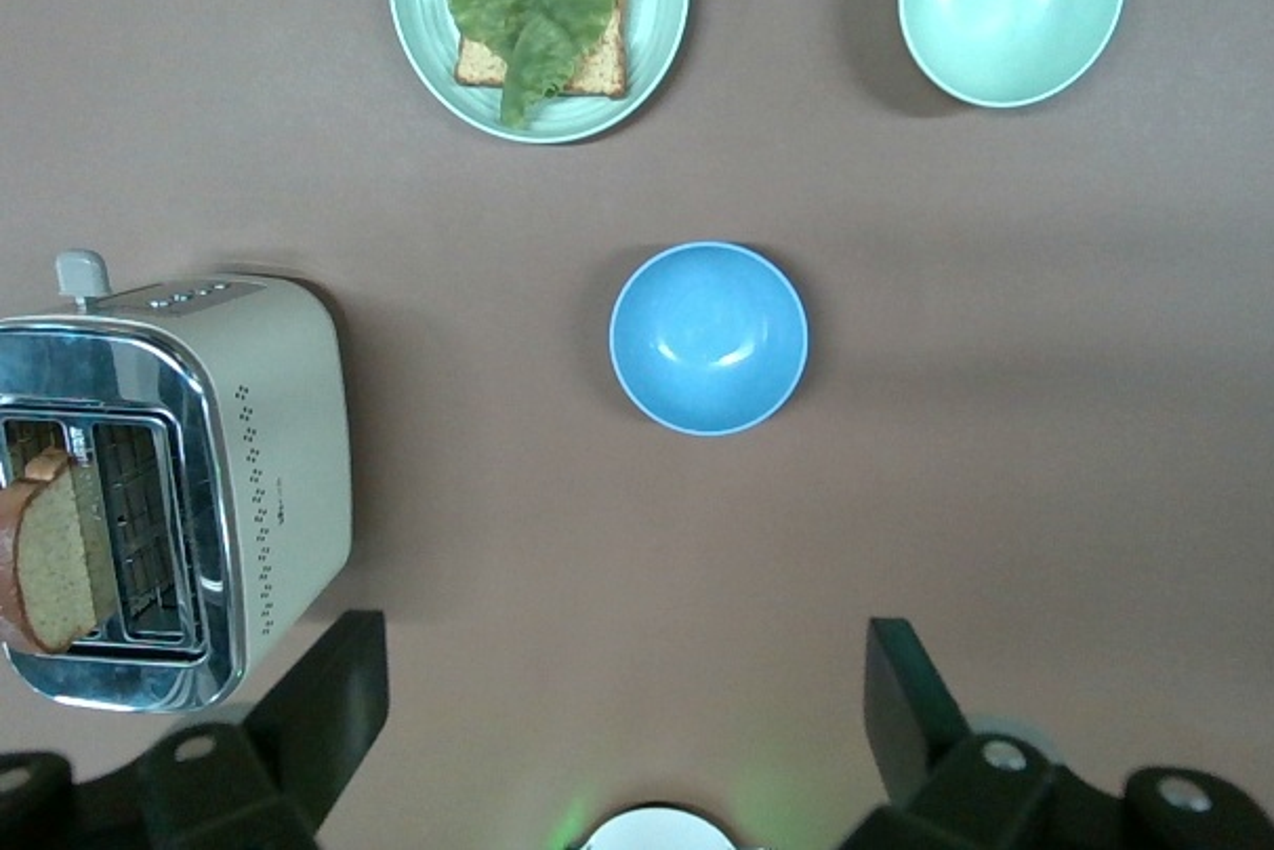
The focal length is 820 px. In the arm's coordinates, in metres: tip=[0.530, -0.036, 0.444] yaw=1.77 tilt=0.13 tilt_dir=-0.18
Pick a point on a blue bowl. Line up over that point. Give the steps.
Blue bowl: at (707, 335)
Spot straight below the gripper: (694, 311)
Gap right in the image ≈ 0.009 m
Gap up in the image ≈ -0.018 m
Image right, in the arm's axes = (cos(yaw), sin(yaw)) = (cos(1.77), sin(1.77)) = (-0.198, 0.980)
Image up, in the arm's axes = (-sin(yaw), cos(yaw)) = (-0.980, -0.198)
Move = gap right × image right + gap up × image up = 0.009 × (-0.198, 0.980) + (-0.018) × (-0.980, -0.198) = (0.016, 0.012) m
Goal = tip + move = (0.530, -0.036) + (0.016, 0.012) = (0.546, -0.024) m
Length of the move = √(0.016² + 0.012²) = 0.02000 m
Lined up before moving (within 0.02 m)? 0.02000 ≥ 0.02, so no
